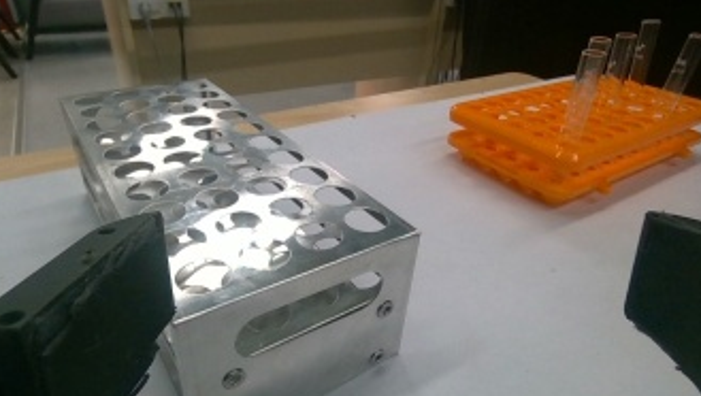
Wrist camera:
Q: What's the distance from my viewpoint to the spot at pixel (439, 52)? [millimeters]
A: 1970 millimeters.
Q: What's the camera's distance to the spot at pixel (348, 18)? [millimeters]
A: I'd say 1731 millimeters.
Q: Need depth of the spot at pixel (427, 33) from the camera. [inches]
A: 76.1 inches from the camera.
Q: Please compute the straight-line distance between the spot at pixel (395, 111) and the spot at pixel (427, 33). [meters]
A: approx 1.539 meters
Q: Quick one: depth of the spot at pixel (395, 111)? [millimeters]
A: 531 millimeters, roughly.
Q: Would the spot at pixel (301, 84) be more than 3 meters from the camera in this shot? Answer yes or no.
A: No
